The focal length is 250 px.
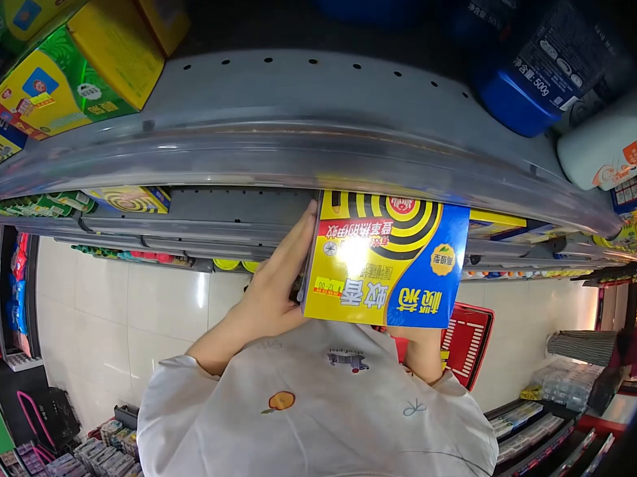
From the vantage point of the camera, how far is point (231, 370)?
0.815 ft

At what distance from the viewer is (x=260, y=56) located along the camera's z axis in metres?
0.111

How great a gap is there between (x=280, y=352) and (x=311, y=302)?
14.8 centimetres

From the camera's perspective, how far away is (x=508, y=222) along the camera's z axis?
0.269m

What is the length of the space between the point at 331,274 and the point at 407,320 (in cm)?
7.7

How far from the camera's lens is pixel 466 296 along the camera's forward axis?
1376 millimetres

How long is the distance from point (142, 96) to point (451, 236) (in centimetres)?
24.1

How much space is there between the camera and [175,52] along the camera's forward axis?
108mm

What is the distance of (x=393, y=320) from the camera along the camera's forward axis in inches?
7.37

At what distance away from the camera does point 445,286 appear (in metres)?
0.192

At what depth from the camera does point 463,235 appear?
0.629 ft

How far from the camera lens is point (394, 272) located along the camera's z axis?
0.187 meters

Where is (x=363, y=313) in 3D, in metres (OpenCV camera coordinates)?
(0.035, 0.058, 0.184)

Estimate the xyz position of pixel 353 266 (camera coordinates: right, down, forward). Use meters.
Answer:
(0.026, 0.021, 0.183)

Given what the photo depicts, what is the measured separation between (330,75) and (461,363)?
0.979 metres

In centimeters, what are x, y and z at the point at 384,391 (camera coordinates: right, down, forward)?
(7.8, 17.1, 23.5)

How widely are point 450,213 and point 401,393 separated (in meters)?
0.203

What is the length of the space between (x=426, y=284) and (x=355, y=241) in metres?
0.072
